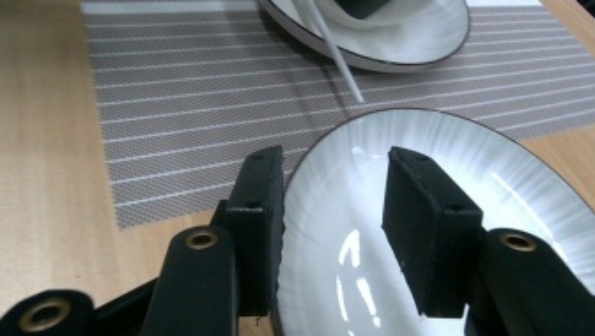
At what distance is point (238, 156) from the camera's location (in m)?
0.215

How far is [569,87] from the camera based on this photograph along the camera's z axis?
0.342 meters

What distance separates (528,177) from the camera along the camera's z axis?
0.705 ft

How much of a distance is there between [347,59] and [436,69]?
0.320 feet

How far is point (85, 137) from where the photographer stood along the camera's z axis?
7.82 inches

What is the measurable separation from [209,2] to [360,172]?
0.174 m

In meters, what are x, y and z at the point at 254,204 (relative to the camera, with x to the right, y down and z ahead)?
(-0.008, 0.007, 0.076)

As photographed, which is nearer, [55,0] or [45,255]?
[45,255]

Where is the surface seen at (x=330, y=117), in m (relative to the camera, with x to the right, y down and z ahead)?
(0.021, -0.033, 0.248)

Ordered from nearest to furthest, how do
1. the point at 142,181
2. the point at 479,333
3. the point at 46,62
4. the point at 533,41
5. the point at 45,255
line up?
the point at 479,333 < the point at 45,255 < the point at 142,181 < the point at 46,62 < the point at 533,41

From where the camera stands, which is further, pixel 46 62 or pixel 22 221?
pixel 46 62

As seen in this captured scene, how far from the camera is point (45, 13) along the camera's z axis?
0.234 meters

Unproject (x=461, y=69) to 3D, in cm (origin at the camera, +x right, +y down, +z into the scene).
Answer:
(13.4, -8.1, 31.3)

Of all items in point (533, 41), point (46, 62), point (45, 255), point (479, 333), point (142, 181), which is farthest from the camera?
point (533, 41)

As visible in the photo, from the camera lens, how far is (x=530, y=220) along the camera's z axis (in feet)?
0.704

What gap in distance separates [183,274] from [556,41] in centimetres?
44.7

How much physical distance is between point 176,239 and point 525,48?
392 millimetres

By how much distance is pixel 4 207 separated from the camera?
0.171 metres

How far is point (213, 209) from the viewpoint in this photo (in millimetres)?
196

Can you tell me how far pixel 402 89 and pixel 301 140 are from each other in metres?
0.098

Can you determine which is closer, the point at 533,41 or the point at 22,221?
the point at 22,221

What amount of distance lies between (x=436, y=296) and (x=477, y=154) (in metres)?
0.163

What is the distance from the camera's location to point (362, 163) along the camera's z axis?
0.673ft
